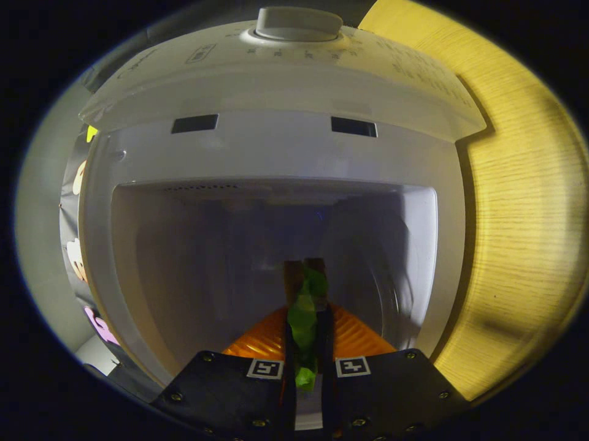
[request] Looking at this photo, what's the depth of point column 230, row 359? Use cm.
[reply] Maybe 6.2 cm.
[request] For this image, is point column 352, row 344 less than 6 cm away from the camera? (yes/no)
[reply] no
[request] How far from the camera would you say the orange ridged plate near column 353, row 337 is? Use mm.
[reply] Approximately 83 mm.
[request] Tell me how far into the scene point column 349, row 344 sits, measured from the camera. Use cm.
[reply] About 7.8 cm from the camera.
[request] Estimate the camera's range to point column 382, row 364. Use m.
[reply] Close to 0.053 m.
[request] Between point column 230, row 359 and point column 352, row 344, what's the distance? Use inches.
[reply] I'd say 2.3 in.
